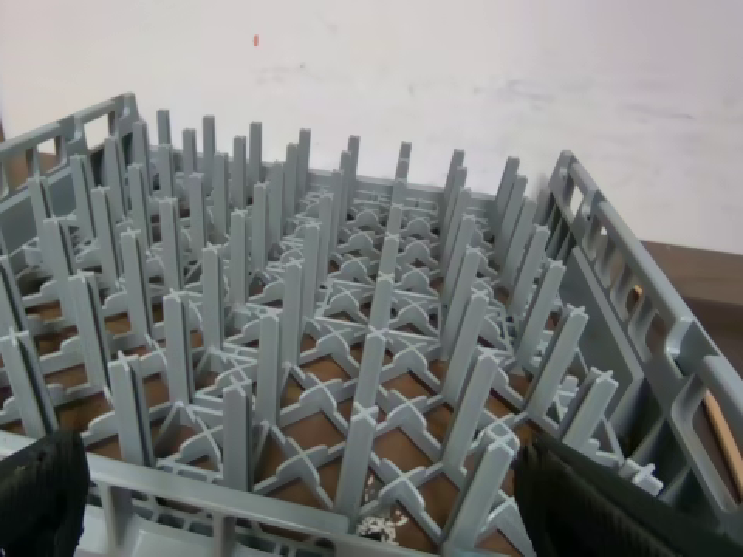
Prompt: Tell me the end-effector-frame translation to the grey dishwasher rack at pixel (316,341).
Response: Right by 0.9 centimeters, down by 12.9 centimeters, forward by 23.9 centimeters

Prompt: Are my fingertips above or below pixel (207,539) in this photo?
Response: Above

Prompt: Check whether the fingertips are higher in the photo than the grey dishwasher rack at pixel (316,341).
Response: No

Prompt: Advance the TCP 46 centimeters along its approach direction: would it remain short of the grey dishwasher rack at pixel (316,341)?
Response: No

